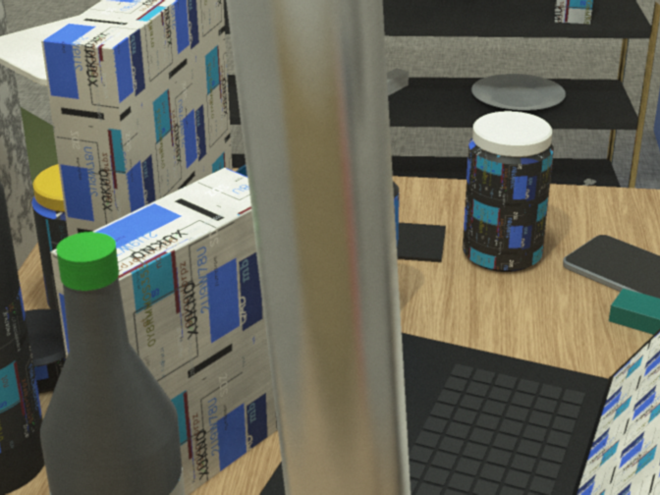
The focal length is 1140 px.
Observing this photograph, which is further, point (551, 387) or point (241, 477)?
point (551, 387)

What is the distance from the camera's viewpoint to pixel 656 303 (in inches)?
41.17

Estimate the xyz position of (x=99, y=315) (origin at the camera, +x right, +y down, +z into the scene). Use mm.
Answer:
(-118, 35, 587)

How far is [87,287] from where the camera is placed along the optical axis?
577mm

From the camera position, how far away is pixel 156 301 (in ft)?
2.49

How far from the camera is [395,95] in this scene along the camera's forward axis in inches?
89.90

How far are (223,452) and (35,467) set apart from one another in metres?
0.14

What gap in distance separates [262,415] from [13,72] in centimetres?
61.2

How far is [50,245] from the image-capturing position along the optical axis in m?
1.02

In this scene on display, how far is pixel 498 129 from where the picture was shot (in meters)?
1.08

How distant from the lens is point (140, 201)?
884 millimetres

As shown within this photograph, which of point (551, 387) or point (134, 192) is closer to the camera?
point (134, 192)

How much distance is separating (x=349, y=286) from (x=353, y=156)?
0.05 m

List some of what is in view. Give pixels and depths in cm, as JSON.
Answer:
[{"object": "jar", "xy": [507, 191], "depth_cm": 107.8}, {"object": "phone", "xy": [634, 270], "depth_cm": 111.6}, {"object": "tile", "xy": [420, 242], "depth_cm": 117.3}, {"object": "bottle", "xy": [105, 391], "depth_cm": 60.3}]

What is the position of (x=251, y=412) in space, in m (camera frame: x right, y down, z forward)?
(-0.061, 0.128, 0.886)

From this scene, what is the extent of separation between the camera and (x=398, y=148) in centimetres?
294.7

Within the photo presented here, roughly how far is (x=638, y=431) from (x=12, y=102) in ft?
2.72
